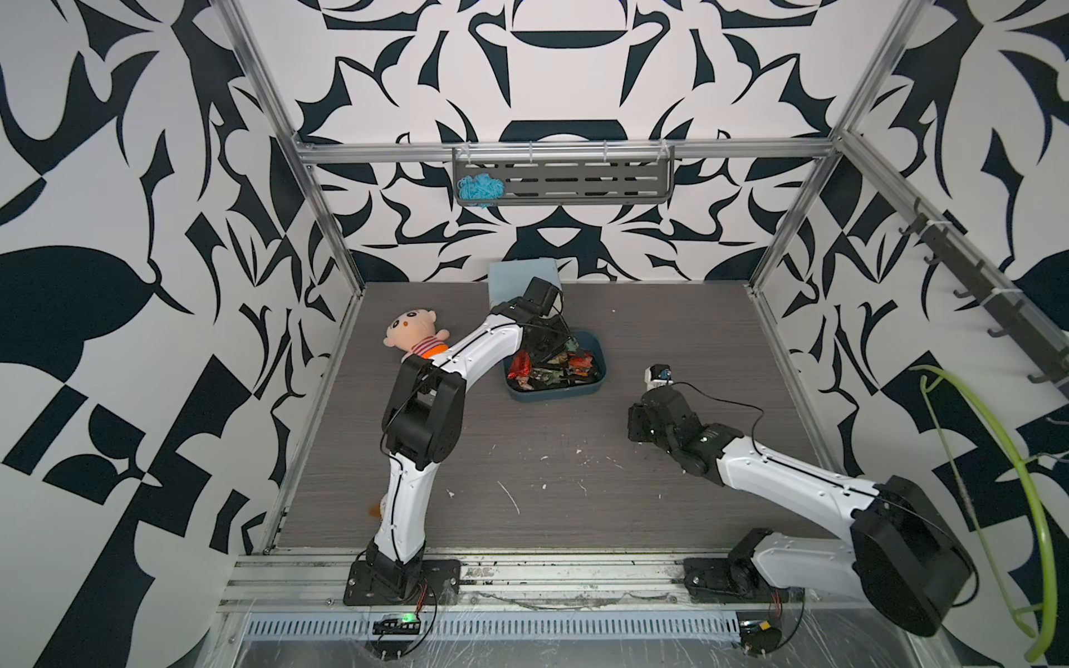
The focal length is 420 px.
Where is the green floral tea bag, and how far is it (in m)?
(558, 377), 0.969 m
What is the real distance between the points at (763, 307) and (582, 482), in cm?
77.5
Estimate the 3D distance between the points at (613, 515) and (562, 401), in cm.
26.7
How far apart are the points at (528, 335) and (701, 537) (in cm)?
51.5
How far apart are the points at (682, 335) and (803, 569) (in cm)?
63.3
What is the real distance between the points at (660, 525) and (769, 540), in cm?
22.1
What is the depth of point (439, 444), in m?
0.546
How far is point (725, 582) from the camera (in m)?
0.746
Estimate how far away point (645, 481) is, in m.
0.879
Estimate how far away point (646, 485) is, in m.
0.871
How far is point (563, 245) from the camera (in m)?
1.173
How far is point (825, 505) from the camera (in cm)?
47.3
